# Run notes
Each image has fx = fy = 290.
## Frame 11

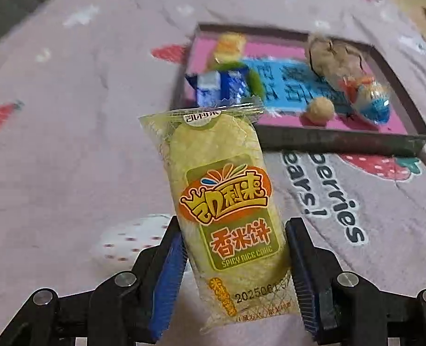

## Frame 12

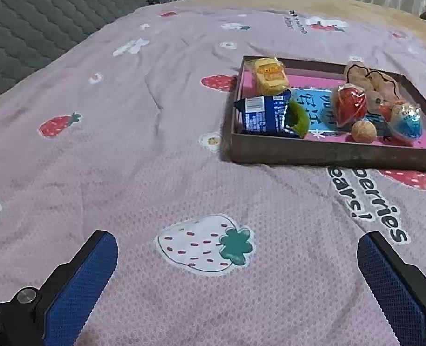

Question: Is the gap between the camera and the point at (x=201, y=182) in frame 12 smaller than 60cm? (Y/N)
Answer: Y.

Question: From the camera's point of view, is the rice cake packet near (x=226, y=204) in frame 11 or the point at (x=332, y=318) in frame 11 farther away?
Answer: rice cake packet near (x=226, y=204) in frame 11

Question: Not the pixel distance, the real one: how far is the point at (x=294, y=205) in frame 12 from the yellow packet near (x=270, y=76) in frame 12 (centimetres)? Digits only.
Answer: 19.1

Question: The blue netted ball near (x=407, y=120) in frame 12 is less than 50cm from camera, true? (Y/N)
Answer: Y.

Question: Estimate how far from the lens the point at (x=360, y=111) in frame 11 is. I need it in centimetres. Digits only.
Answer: 30.2

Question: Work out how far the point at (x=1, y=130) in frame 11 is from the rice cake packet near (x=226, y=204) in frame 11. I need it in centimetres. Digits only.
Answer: 31.7

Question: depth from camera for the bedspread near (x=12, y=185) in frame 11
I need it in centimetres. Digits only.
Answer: 23.8

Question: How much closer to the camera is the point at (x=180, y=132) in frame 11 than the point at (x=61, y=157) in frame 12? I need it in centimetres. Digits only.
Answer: 19.2

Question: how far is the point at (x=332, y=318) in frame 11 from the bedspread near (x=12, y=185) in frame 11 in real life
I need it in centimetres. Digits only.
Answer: 29.2

